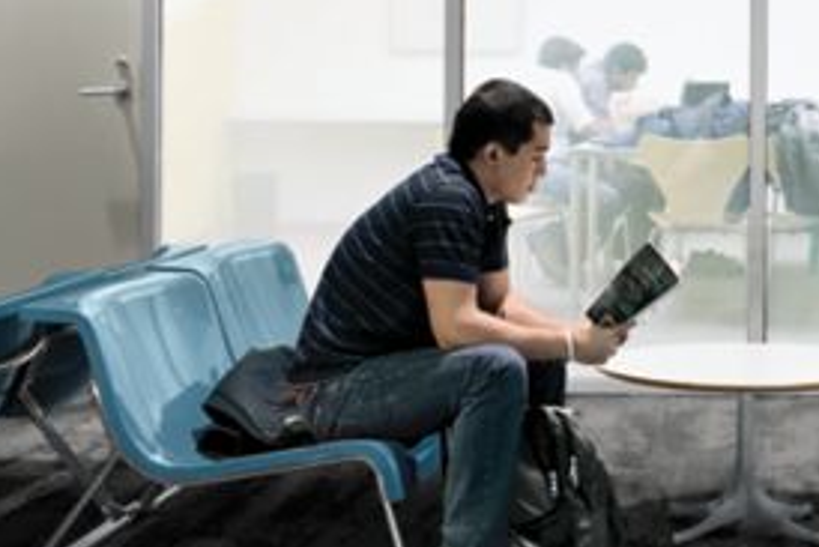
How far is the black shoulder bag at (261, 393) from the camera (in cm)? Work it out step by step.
Opposite edges: (198, 437), (310, 437)
Physical span ≈ 26.1 cm
Span in pixels = 310 - 198 = 112 px
Focal length ≈ 2140 px
Depth = focal length · physical span / span in pixels = 2140 · 26.1 / 112 = 498.7 cm
